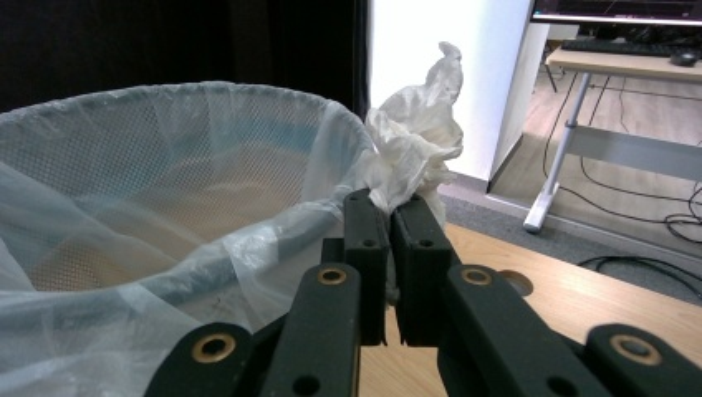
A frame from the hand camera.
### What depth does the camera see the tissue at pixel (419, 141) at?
11 cm

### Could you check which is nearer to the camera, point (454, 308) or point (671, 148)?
Point (454, 308)

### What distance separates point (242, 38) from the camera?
141 cm

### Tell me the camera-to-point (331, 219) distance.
13 cm

